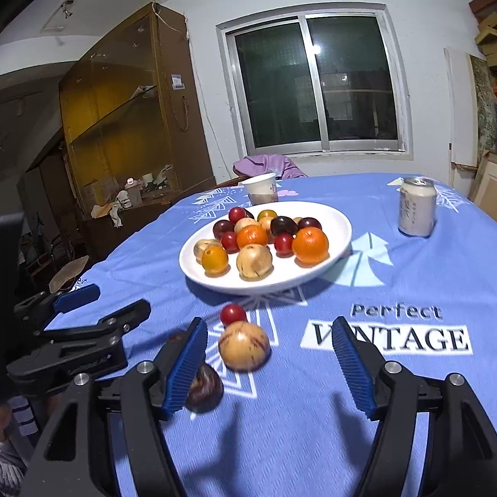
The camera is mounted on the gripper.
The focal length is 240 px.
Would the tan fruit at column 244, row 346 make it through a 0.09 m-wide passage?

yes

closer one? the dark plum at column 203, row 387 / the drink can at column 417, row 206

dark plum

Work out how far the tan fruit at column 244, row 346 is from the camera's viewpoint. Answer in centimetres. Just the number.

18.1

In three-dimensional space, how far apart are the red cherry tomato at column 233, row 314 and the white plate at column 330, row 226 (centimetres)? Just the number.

21.7

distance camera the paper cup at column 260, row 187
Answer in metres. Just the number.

0.455

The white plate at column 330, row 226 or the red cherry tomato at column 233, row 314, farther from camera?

white plate

